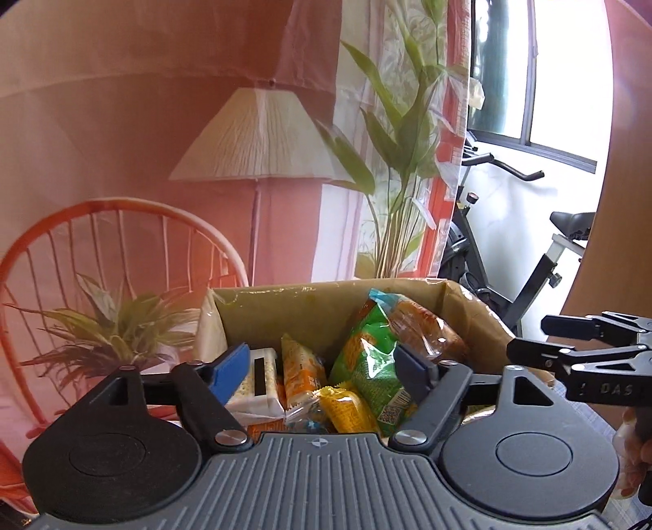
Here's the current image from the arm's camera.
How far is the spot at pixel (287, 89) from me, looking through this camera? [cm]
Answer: 33.8 cm
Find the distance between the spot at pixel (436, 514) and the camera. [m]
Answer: 0.037 m
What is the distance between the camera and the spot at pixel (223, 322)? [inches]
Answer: 12.2 in
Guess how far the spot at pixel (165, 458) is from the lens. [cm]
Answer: 4.9 cm
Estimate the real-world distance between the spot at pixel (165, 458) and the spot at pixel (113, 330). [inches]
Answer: 14.9 in
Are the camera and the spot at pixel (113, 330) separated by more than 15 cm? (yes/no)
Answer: yes
